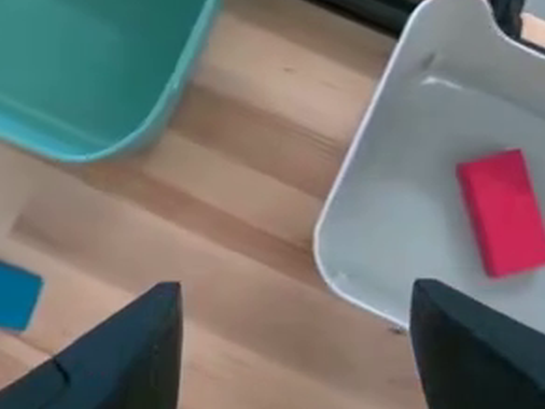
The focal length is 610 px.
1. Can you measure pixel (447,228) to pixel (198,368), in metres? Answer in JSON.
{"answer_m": 0.153}
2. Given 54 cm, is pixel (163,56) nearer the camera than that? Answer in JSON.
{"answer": true}
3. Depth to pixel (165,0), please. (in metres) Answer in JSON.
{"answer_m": 0.331}
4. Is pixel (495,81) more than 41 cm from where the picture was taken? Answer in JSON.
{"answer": false}
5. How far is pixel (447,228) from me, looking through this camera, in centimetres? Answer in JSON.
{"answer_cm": 33.4}
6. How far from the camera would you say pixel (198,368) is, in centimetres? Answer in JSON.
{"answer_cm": 32.1}
